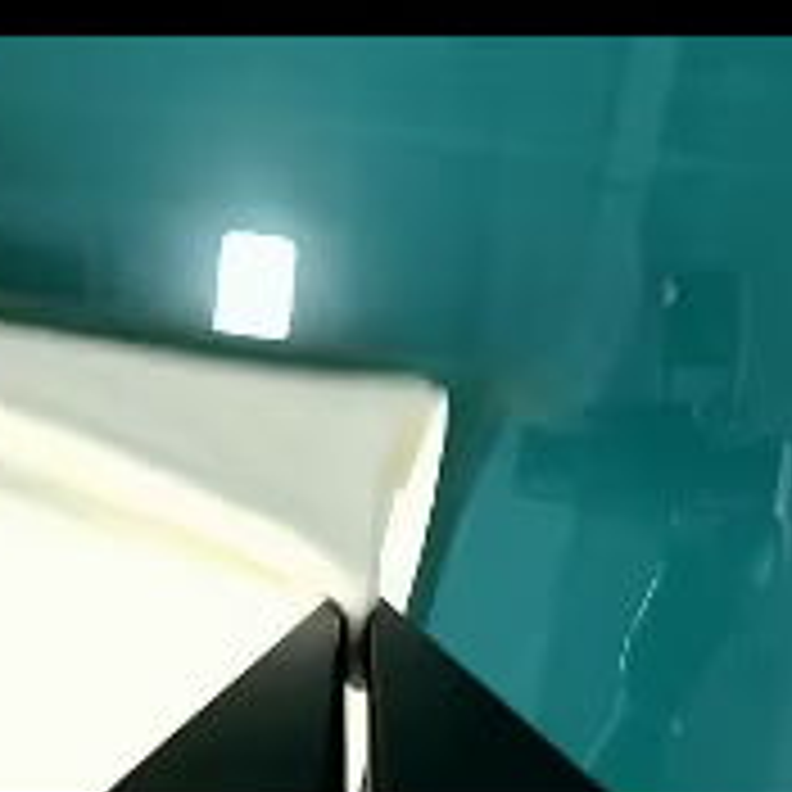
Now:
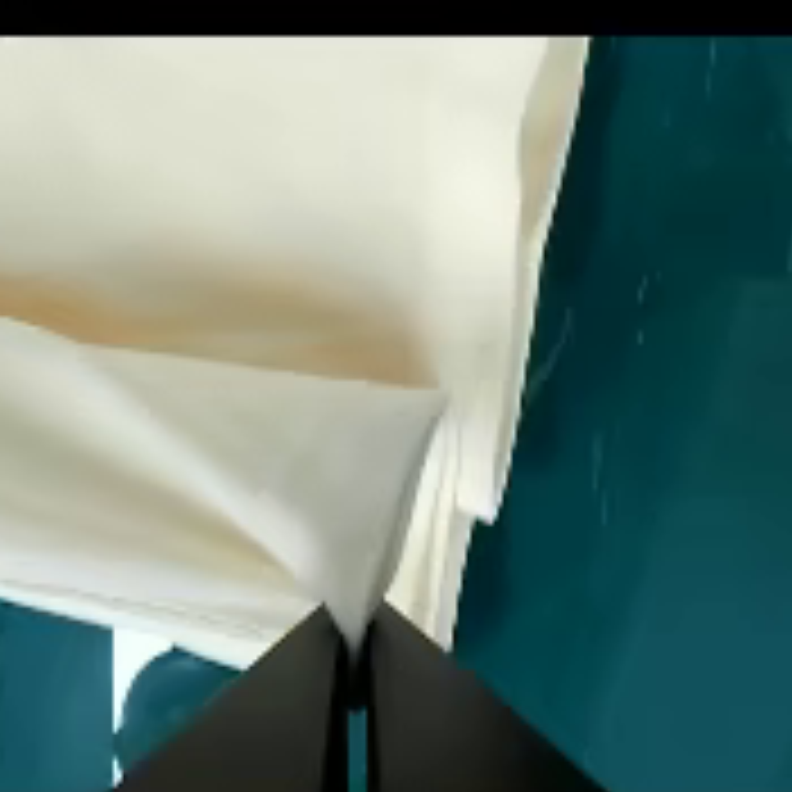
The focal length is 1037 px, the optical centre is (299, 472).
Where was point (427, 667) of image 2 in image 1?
on the gripper
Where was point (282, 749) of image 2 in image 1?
on the gripper
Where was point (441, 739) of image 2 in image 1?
on the gripper
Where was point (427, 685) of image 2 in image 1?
on the gripper
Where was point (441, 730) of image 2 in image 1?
on the gripper
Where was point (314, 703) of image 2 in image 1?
on the gripper
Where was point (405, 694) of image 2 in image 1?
on the gripper
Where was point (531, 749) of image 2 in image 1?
on the gripper
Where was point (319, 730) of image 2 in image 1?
on the gripper
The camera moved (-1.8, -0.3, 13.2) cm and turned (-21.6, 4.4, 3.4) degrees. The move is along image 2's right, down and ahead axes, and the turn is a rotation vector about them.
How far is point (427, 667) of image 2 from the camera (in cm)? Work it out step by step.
Match in image 1: it moves with the camera, so can't triangulate
Depth ≈ 13.6 cm
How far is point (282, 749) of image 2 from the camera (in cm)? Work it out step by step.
Match in image 1: it moves with the camera, so can't triangulate
Depth ≈ 11.3 cm
